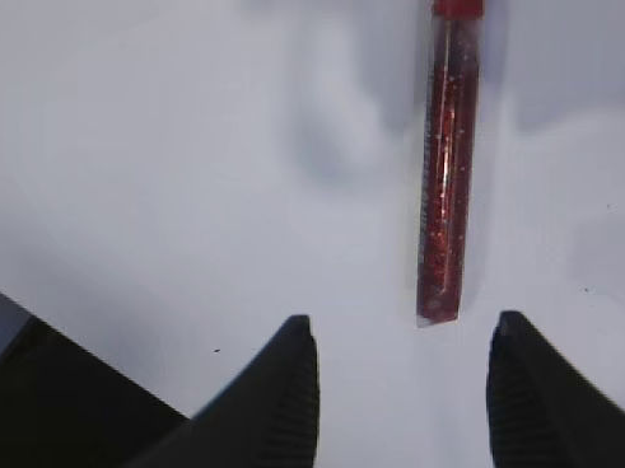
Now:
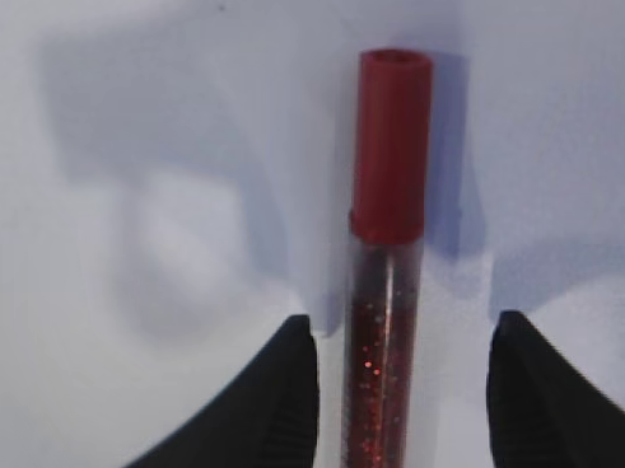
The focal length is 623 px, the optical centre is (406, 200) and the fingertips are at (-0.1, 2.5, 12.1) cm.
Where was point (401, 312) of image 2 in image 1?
[467, 76]
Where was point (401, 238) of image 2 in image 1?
[469, 13]
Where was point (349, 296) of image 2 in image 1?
[431, 65]
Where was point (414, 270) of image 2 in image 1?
[476, 44]
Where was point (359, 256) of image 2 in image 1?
[439, 29]
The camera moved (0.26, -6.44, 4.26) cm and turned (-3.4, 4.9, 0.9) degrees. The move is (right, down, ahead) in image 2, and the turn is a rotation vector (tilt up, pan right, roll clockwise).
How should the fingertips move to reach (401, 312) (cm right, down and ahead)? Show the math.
In image 1: (467, 76)
Lens distortion: small
Without the rotation = (467, 76) rotated by (3.4, -4.9, -0.9) degrees = (412, 37)
Shift in y = 37 - 312 = -275 px
Pixels from centre = 37 - 200 = -163 px
Depth = (focal length × move down - pixels from centre × move ahead) / shift = (623 × (-6.44) - (-163) × 4.26) / (-275) = (-4012.12 - (-694.38)) / (-275) = -3317.74 / (-275) = 12.1 cm
Right of the camera = (x - centre x) × depth / focal length = (401 - 406) × 12.1 / 623 = -0.1 cm
Down from the camera = (y - centre y) × depth / focal length = (312 - 200) × 12.1 / 623 = 2.2 cm
Offset = (right, down, depth) - fingertips = (-0.1, 2.2, 12.1) - (-0.1, 2.5, 12.1) = (0.0, -0.3, 0.0) cm
Between the fingers? yes
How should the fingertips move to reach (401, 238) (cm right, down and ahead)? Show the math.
In image 1: (469, 13)
Lens distortion: small
Without the rotation = (469, 13) rotated by (3.4, -4.9, -0.9) degrees = (413, -28)
Shift in y = -28 - 238 = -266 px
Pixels from centre = -28 - 200 = -228 px
Depth = (focal length × move down - pixels from centre × move ahead) / shift = (623 × (-6.44) - (-228) × 4.26) / (-266) = (-4012.12 - (-971.28)) / (-266) = -3040.84 / (-266) = 11.4 cm
Right of the camera = (x - centre x) × depth / focal length = (401 - 406) × 11.4 / 623 = -0.1 cm
Down from the camera = (y - centre y) × depth / focal length = (238 - 200) × 11.4 / 623 = 0.7 cm
Offset = (right, down, depth) - fingertips = (-0.1, 0.7, 11.4) - (-0.1, 2.5, 12.1) = (0.0, -1.8, -0.7) cm
Between the fingers? no
